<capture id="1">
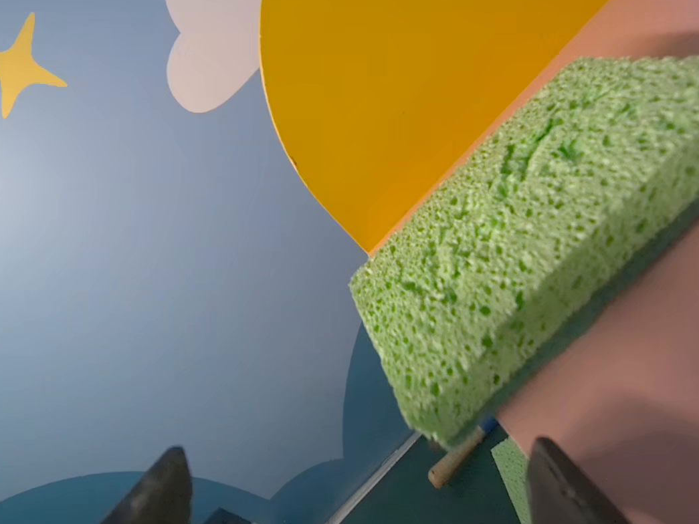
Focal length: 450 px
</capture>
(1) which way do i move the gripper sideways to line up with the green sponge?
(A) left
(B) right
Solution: B
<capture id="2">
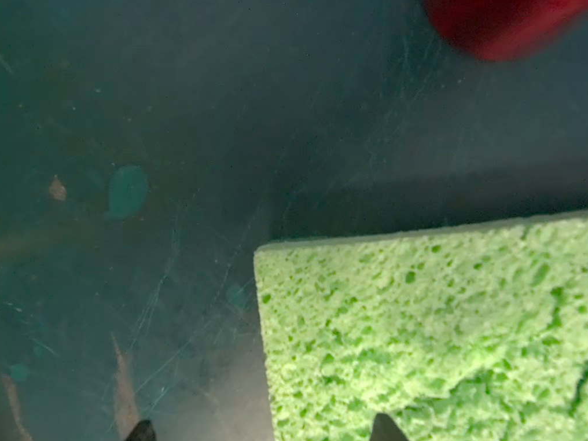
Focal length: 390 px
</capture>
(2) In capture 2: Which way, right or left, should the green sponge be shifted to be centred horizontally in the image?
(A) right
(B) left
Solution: B
